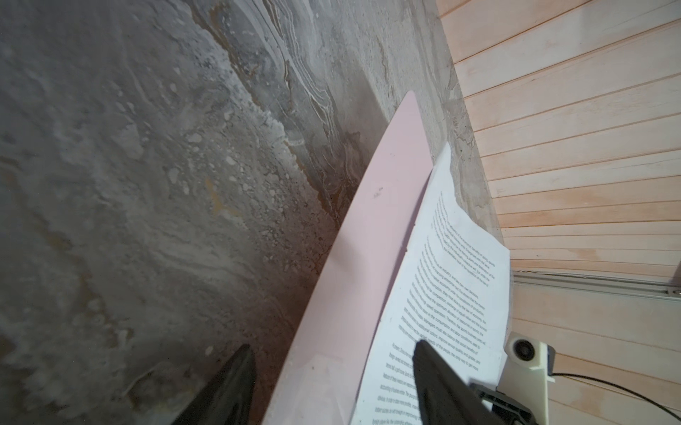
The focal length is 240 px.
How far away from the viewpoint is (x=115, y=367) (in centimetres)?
7.9

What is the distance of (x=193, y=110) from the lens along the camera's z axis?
98 mm

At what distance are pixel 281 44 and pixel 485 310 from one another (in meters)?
0.288

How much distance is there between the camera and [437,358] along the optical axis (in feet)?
0.266

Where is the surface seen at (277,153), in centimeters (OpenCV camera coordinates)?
(-3.0, -3.3, 12.7)

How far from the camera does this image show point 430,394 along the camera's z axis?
0.256ft

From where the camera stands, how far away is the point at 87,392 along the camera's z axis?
0.074 metres

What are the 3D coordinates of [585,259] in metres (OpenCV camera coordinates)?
(0.718, 0.105, 0.678)

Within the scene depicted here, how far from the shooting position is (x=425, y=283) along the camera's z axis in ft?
0.589

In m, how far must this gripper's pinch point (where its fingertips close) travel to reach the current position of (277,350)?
0.043

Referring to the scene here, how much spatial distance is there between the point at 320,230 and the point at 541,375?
305 millimetres

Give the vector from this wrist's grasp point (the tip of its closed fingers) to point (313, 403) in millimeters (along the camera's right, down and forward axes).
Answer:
(-8, 24, 10)

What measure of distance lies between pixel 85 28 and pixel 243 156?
5.9 cm

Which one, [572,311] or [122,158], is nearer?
[122,158]

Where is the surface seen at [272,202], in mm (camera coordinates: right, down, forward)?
(-32, -8, 124)

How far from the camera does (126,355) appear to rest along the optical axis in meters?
0.081

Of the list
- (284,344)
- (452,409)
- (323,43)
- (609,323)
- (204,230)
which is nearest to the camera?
(452,409)

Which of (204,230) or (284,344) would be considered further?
(284,344)

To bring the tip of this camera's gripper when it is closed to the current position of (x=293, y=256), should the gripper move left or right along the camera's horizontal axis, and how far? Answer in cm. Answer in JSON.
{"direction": "left", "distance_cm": 2.1}

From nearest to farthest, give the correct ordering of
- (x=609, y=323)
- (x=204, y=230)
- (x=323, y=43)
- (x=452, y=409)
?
(x=452, y=409)
(x=204, y=230)
(x=323, y=43)
(x=609, y=323)

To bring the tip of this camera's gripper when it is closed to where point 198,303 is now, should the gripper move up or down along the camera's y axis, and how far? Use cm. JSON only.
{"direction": "up", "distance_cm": 1.9}

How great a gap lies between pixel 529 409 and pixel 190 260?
1.177 feet

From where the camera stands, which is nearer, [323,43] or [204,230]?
[204,230]

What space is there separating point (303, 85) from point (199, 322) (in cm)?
12.7

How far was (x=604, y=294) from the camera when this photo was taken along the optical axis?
0.712 metres

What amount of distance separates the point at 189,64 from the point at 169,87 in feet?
0.045

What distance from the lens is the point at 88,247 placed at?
75 millimetres
